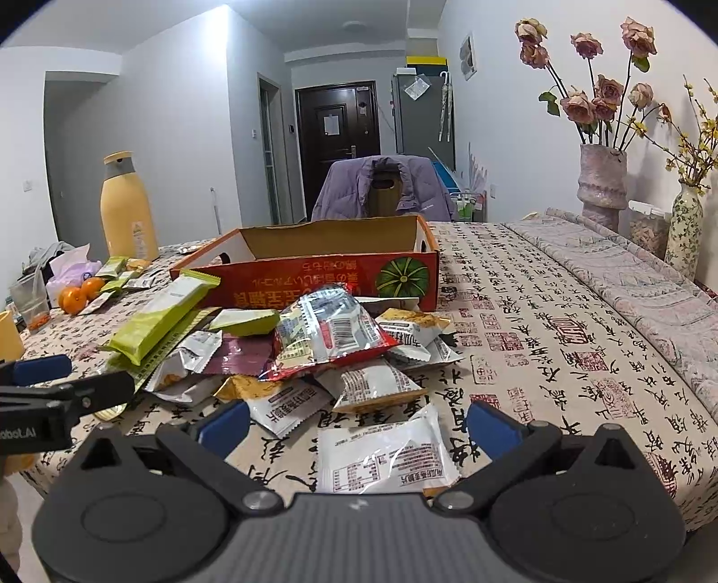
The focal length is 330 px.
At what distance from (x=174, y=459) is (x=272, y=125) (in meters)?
4.466

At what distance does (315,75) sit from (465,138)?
296.4 centimetres

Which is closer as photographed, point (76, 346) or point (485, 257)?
point (76, 346)

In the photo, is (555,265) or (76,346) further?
(555,265)

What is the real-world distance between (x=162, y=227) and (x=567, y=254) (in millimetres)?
3411

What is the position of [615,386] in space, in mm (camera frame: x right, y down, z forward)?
(223, 54, 225)

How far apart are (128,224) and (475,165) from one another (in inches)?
89.33

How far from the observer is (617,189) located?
1.810ft

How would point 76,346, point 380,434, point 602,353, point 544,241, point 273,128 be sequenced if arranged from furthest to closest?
1. point 273,128
2. point 544,241
3. point 76,346
4. point 602,353
5. point 380,434

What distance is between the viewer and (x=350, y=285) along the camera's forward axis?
1.196 ft

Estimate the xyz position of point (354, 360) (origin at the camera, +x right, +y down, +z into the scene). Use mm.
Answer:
(-4, 25, 231)

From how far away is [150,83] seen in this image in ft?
6.985

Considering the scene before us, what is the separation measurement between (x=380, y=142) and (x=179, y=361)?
4920 millimetres

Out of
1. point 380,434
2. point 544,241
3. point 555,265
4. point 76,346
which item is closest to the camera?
point 380,434

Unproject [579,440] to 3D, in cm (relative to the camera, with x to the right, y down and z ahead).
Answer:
(6.1, 3.2, 7.5)

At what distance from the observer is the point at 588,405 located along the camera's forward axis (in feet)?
0.695

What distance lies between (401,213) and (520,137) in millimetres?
758

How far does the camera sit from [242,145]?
2712 millimetres

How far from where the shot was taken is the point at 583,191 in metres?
0.631

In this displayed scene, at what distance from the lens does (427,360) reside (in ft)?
0.842

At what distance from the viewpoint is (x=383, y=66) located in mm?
3714

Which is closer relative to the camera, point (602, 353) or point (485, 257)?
point (602, 353)

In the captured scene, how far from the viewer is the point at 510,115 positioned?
4.468ft
